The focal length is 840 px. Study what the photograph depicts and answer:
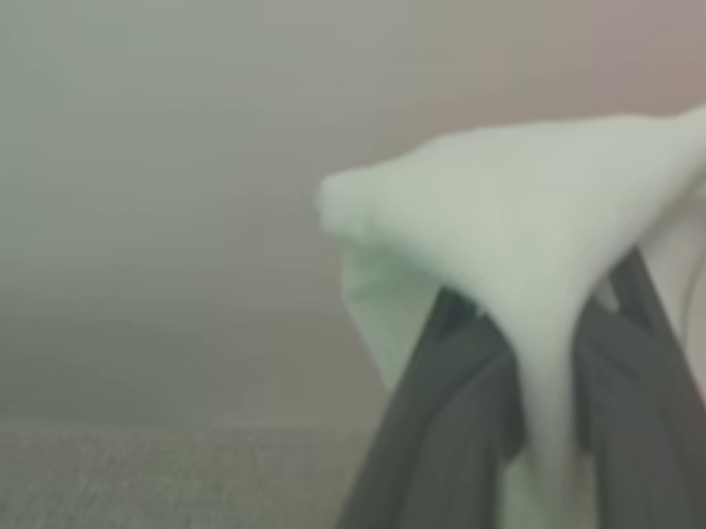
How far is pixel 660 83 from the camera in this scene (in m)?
0.314

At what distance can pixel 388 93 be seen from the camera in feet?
1.099

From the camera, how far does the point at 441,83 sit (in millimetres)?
330

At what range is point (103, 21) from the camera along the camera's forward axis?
335mm

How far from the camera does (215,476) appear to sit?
0.250m

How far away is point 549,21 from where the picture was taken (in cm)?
31.1

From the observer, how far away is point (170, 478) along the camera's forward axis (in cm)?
24.9

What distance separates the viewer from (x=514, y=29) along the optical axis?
31.6 centimetres

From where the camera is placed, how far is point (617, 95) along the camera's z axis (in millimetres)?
321
